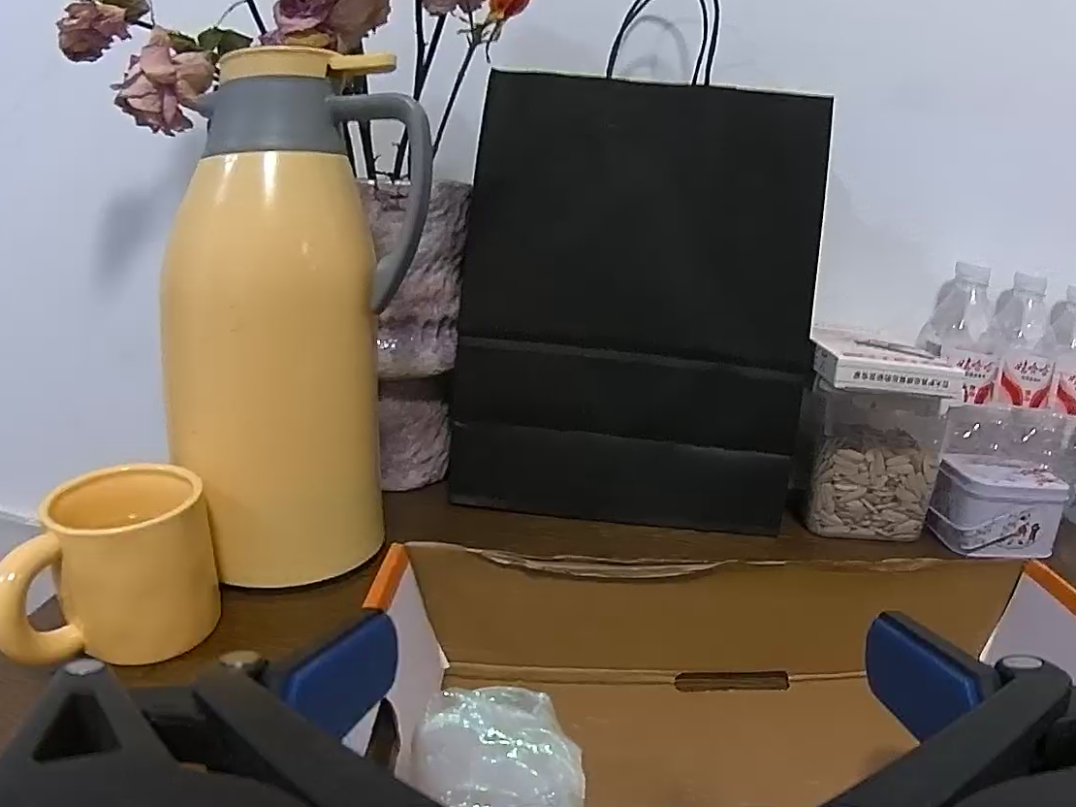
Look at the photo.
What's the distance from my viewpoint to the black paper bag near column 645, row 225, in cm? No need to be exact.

Somewhere near 49 cm.

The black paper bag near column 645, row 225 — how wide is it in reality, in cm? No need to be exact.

Looks like 25 cm.

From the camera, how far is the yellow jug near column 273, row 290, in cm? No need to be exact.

That's 35 cm.

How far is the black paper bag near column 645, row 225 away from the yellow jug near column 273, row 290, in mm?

257 mm

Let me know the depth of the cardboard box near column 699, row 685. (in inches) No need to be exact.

About 14 in from the camera.

